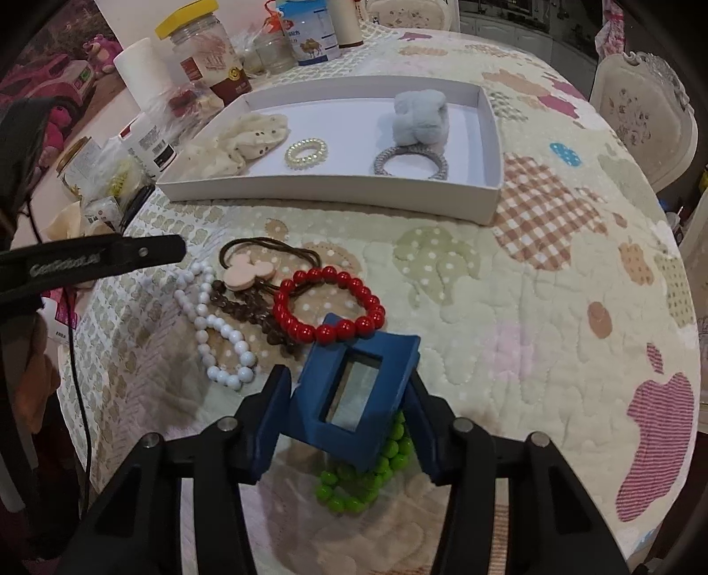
Operator: From where this photo was taken, how far away is the pink mouse charm at column 248, row 274?
Options: 17.3 centimetres | 48.3 centimetres | 24.4 centimetres | 34.3 centimetres
Robot: 17.3 centimetres
Operator: I need to know: is the blue rectangular clip at column 359, row 394 nearer the camera than the white tray at column 336, row 193 is?
Options: Yes | No
Robot: Yes
Operator: Guess how far the quilted cloth at column 553, row 288 is from the lens.
Options: 13.6 centimetres | 6.8 centimetres
Robot: 13.6 centimetres
Operator: I'd like to know the distance between the blue rectangular clip at column 359, row 394 and the quilted cloth at column 553, row 288.
Options: 9.9 centimetres | 14.1 centimetres
Robot: 14.1 centimetres
